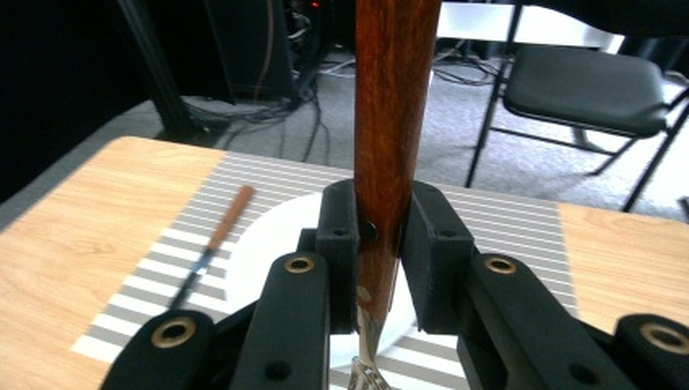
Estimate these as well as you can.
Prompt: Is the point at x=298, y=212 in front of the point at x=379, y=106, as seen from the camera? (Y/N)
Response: N

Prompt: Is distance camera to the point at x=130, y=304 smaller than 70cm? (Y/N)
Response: Y

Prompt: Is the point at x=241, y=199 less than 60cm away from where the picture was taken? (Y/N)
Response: Y

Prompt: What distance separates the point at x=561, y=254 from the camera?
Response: Around 37.7cm.

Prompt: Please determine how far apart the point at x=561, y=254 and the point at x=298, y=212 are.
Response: Straight line: 29.4cm.

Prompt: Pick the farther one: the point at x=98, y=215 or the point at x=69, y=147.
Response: That's the point at x=69, y=147.

